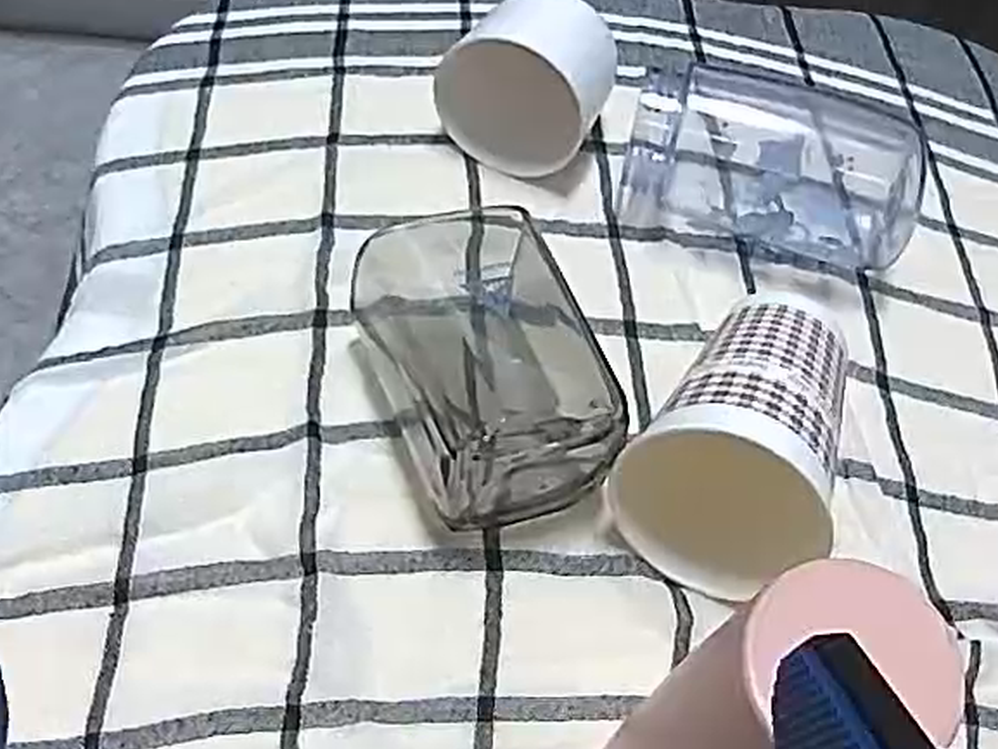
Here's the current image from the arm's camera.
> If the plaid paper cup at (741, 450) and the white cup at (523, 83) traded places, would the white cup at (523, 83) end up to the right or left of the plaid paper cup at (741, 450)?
Right.
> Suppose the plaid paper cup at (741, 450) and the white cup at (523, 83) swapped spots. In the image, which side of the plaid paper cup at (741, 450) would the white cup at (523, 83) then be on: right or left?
Right.
